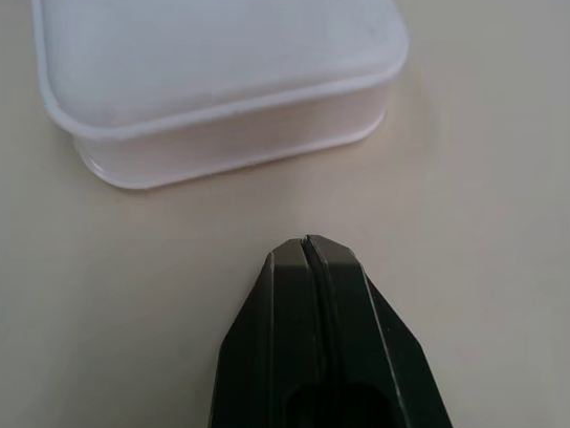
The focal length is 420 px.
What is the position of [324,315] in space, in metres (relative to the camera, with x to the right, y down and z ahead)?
(0.006, 0.016, 0.064)

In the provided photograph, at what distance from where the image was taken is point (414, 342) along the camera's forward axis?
0.063 metres

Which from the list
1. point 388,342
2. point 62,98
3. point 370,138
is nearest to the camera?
point 388,342

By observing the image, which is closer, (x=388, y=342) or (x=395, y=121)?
(x=388, y=342)

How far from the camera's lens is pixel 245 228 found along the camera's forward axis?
0.339ft

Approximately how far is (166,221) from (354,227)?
1.87 inches

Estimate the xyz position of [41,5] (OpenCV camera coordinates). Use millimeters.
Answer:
(-58, -50, 97)

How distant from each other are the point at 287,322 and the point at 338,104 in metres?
0.058

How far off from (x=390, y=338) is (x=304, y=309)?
1.3 centimetres

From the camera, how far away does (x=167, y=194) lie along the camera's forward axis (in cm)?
10.6

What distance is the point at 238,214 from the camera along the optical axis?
0.105 meters

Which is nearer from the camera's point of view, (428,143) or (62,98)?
(62,98)

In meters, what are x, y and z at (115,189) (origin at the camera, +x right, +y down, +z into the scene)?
(-0.044, -0.006, 0.106)

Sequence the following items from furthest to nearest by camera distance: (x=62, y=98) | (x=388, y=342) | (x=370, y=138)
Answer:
1. (x=370, y=138)
2. (x=62, y=98)
3. (x=388, y=342)

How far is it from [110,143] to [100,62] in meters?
0.018

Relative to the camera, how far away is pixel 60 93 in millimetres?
86

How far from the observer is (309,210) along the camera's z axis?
107mm

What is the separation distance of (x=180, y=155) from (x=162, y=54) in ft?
0.074

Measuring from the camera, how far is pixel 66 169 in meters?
0.108

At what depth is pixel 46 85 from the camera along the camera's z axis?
0.087 meters

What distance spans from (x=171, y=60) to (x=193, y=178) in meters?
0.030

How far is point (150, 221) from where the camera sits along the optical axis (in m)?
0.103
